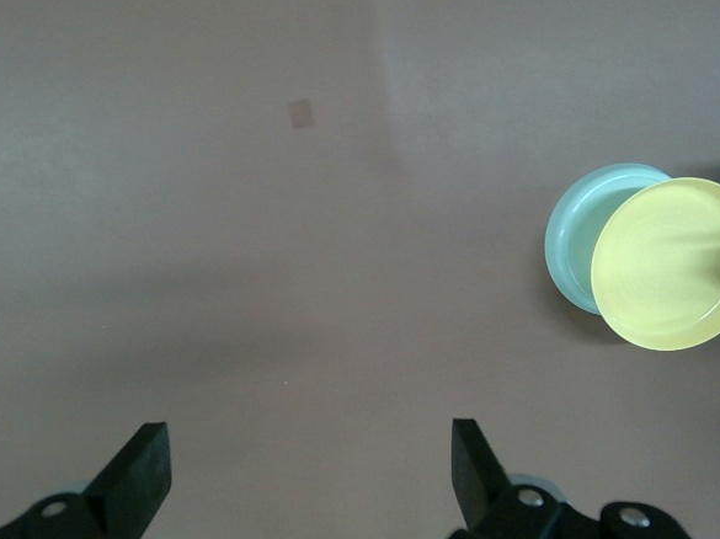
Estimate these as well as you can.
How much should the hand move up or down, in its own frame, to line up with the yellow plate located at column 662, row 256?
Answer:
It's 1.2 in up.
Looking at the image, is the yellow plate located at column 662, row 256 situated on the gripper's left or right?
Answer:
For the yellow plate located at column 662, row 256, it's right.
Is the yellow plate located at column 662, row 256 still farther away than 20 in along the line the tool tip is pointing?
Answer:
no
